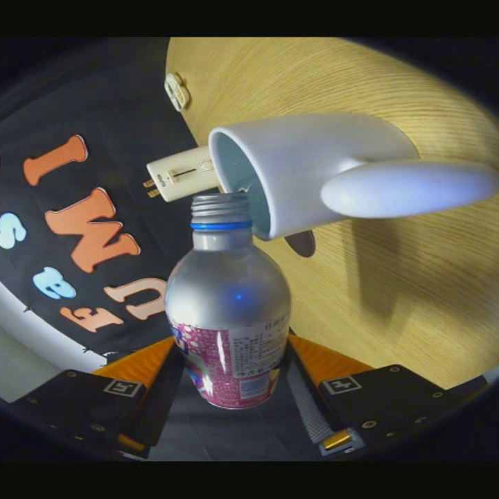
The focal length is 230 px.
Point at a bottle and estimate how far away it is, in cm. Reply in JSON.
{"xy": [226, 296], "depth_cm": 9.5}
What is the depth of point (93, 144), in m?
0.61
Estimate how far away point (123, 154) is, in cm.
67.7
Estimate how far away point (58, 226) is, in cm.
74.5
